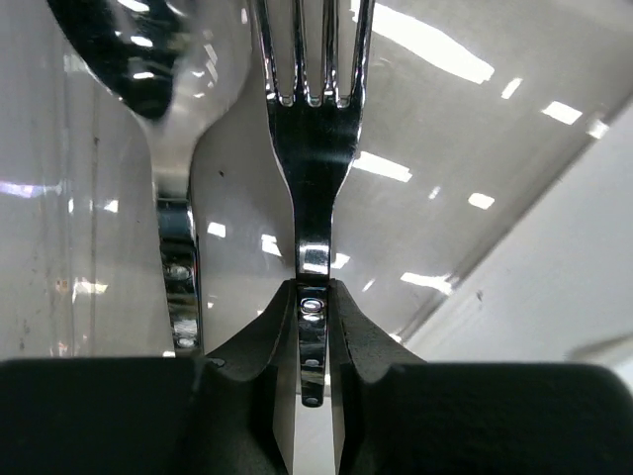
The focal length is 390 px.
Input: Not the pixel distance, the real one: how far is point x=417, y=282 from the fork seen at x=312, y=168 in metres?
Output: About 0.087 m.
Input: Next, the distance between point x=602, y=182 and point x=182, y=312. Report lengths in metres.
Output: About 0.163 m.
Input: From where the camera stands, is the fork seen at x=312, y=168 or point x=558, y=172 closer?
Output: The fork seen at x=312, y=168.
Input: Would point x=47, y=45 be more than 0.07 m from the camera in this shot? True or false?
Output: True.
